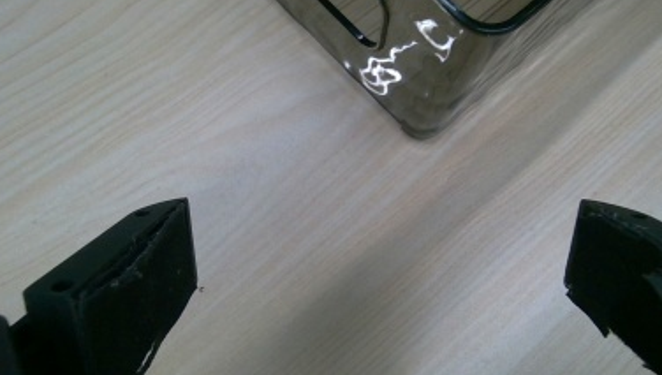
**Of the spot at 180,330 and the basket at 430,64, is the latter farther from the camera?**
No.

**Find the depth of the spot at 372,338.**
About 15.2 centimeters.

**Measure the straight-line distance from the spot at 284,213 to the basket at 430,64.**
About 8.5 centimeters.

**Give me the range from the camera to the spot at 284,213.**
About 16.6 centimeters.

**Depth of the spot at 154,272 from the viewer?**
About 7.4 centimeters.

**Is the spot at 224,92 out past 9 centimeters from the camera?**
Yes.

